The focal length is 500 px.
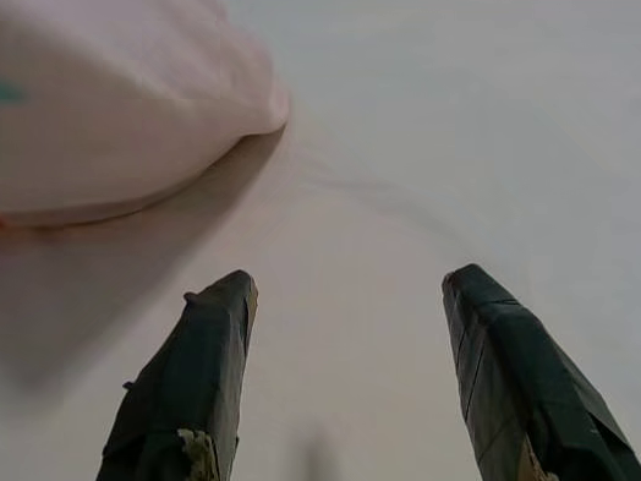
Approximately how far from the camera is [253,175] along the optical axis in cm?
34.0

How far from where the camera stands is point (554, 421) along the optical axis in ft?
0.213

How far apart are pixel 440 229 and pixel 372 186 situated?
0.183 feet

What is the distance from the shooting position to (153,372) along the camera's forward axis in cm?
7.0

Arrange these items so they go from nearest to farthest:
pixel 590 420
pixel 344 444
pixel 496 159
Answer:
pixel 590 420, pixel 344 444, pixel 496 159

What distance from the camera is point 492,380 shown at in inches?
3.04

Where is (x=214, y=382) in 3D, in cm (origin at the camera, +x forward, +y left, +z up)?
(7.0, 1.5, -2.0)

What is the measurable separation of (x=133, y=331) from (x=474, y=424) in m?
0.205

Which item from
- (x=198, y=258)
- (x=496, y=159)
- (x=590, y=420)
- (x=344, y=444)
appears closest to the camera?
(x=590, y=420)

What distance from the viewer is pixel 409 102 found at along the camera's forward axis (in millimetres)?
416

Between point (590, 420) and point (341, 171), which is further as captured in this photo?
point (341, 171)

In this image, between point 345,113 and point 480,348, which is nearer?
point 480,348

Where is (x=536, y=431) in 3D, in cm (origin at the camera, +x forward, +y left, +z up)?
(6.6, -2.8, -2.5)

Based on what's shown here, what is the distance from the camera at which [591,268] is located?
0.288 m

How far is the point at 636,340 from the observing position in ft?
0.830

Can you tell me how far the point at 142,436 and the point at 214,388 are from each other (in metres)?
0.011

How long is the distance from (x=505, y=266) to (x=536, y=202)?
6.8 centimetres

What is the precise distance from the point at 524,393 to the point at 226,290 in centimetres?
5.1

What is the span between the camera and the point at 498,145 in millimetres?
375

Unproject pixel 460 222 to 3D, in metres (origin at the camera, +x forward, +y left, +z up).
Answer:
(0.312, -0.087, 0.011)

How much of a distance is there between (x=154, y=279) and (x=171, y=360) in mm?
215

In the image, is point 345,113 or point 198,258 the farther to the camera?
point 345,113

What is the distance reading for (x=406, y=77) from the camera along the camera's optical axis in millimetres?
448
